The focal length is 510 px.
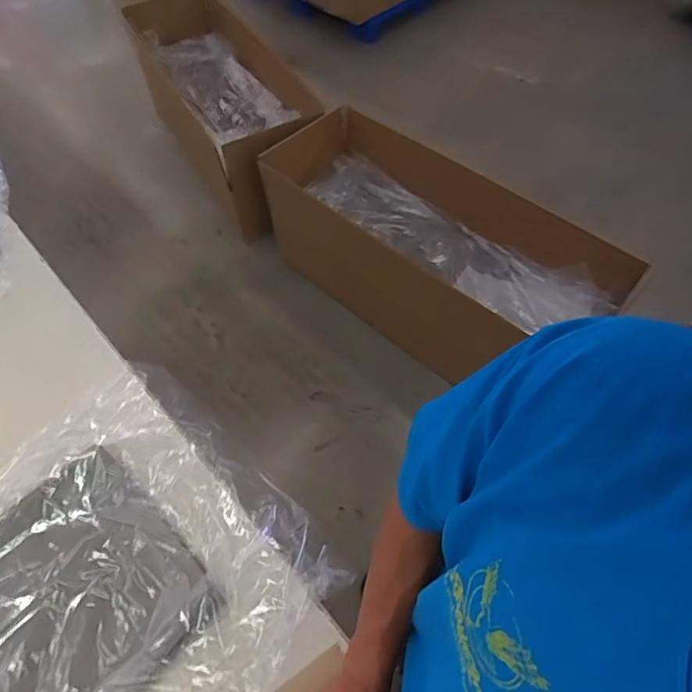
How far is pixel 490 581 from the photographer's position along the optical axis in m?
0.27

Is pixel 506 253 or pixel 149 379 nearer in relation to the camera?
pixel 149 379

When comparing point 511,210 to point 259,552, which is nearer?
point 259,552

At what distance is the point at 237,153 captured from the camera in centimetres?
161.7

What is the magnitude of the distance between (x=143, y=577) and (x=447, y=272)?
3.858 ft

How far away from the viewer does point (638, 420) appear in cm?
21.5

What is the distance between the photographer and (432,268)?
150.0 cm

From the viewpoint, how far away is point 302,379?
1.54m

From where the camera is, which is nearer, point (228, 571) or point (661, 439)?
point (661, 439)

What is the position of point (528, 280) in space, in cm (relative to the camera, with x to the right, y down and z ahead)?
(50.4, -18.0, 140.0)

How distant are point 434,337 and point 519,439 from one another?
1.17 m

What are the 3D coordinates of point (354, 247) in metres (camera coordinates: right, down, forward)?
(0.024, -0.282, 1.455)

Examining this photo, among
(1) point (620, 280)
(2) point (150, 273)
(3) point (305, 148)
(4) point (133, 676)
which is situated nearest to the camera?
(4) point (133, 676)

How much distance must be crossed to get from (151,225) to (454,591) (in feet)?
6.17

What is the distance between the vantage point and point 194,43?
2017 mm

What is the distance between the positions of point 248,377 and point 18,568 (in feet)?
3.26

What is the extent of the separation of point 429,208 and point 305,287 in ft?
1.54

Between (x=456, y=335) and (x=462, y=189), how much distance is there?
501mm

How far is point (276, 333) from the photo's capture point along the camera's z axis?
1654 millimetres

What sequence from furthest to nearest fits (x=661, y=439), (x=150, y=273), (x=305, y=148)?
(x=150, y=273)
(x=305, y=148)
(x=661, y=439)

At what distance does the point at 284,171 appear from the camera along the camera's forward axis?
64.51 inches

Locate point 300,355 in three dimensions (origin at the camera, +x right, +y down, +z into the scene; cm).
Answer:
(-14.2, 3.0, 157.1)

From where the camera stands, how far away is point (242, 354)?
1610 millimetres
